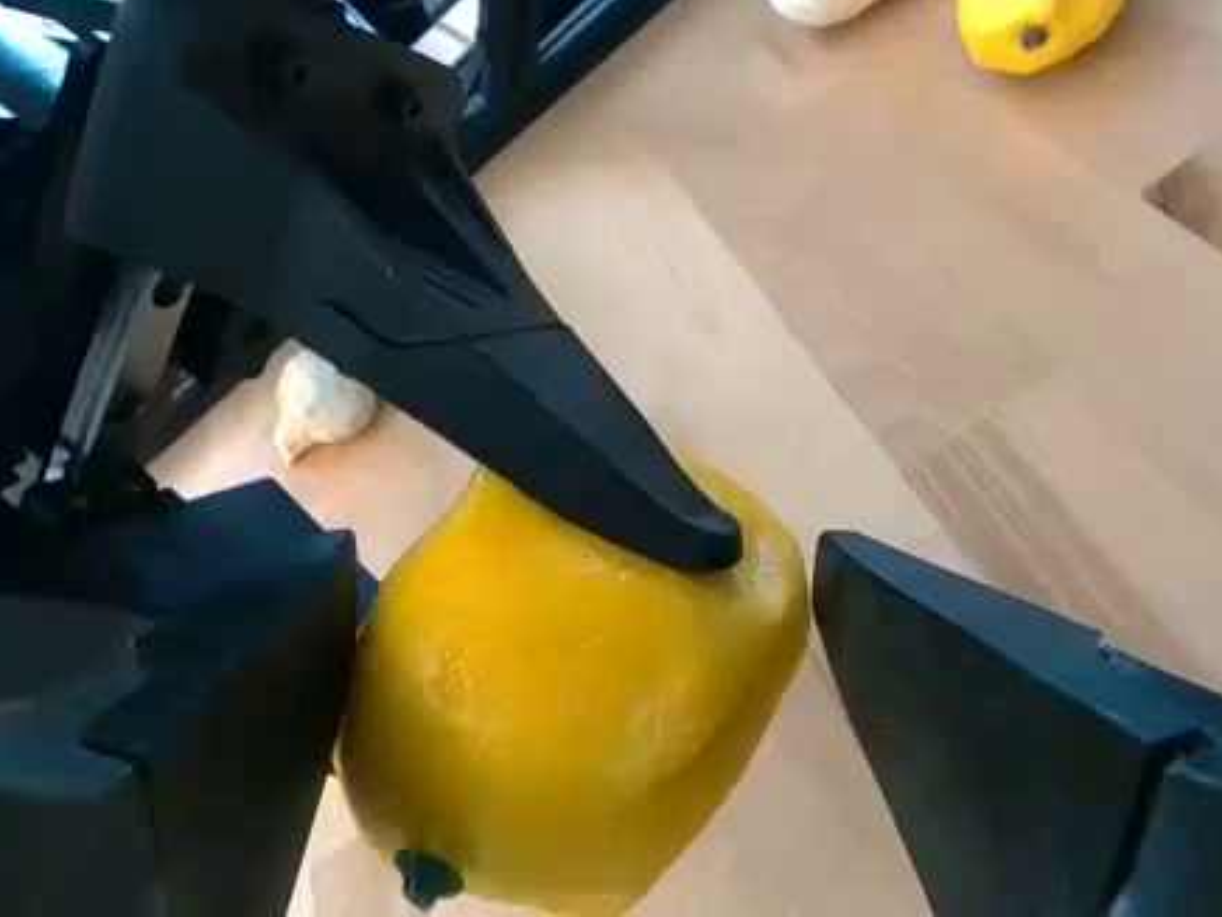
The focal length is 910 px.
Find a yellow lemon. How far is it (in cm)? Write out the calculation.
Position in the image: (573, 668)
Edges: (355, 673), (778, 698)
Size in the image = √((778 - 355)² + (698 - 673)²) = 424 px
Physical size ≈ 4.4 cm
Distance = focal length × physical size / size in the image = 910 × 4.4 / 424 = 9.4 cm
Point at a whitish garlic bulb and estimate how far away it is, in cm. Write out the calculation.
Position in the image: (323, 399)
Edges: (276, 392), (346, 439)
Size in the image = √((346 - 276)² + (439 - 392)²) = 84 px
Physical size ≈ 3.7 cm
Distance = focal length × physical size / size in the image = 910 × 3.7 / 84 = 40.1 cm
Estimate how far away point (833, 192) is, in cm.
31.1
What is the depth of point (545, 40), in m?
0.445
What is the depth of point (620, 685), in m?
0.088
